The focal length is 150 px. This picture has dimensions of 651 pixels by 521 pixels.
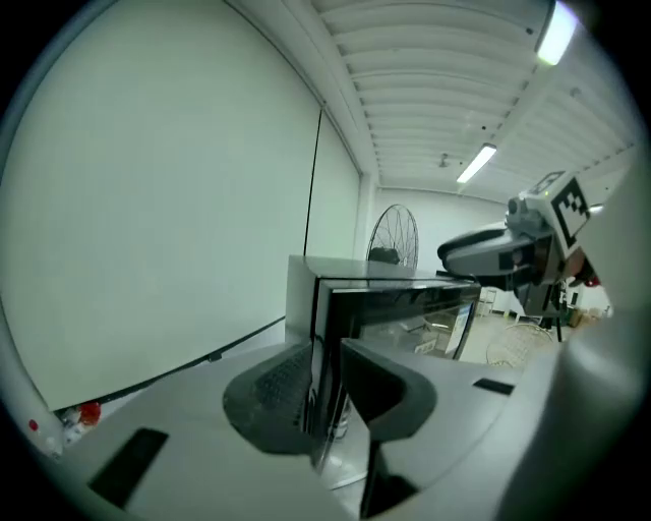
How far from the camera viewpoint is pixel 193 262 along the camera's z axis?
54.0cm

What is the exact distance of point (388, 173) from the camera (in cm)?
306.1

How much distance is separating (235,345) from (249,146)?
1.208 metres

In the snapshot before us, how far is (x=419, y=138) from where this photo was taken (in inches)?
68.12

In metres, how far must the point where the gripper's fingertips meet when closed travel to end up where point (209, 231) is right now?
0.726

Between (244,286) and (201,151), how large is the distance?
2.317 ft

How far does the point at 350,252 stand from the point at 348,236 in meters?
0.360

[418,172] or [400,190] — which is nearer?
[418,172]

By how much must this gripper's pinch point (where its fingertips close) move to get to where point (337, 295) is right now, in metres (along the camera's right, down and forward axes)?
(0.005, -0.023, 0.027)

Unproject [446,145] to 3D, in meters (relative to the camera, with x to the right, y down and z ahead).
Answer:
(1.887, -1.809, 1.635)

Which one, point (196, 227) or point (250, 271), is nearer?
point (196, 227)

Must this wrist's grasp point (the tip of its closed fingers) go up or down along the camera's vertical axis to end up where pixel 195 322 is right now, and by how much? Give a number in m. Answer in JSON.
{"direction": "down", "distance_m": 0.219}

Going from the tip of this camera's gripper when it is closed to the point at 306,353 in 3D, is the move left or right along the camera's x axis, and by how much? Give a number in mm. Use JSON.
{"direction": "left", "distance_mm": 20}

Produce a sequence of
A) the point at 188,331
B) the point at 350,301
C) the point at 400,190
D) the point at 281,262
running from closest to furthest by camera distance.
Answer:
the point at 350,301 < the point at 188,331 < the point at 281,262 < the point at 400,190

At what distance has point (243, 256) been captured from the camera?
2.562 ft

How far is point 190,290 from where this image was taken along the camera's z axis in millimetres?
535

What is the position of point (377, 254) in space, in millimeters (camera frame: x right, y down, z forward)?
(397, -55, 1080)

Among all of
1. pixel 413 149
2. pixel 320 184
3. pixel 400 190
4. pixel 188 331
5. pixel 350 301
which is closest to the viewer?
pixel 350 301

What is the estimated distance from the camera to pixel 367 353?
8.6cm

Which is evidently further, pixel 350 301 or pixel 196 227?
pixel 196 227

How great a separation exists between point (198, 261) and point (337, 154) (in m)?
1.891

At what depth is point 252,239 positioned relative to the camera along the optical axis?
82.2 centimetres

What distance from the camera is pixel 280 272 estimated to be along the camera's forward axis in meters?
1.084

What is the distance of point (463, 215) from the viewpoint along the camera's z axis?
2694 mm

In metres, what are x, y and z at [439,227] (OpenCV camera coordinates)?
(2.644, -0.796, 2.953)

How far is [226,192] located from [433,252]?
3826mm

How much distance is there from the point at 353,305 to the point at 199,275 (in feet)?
2.347
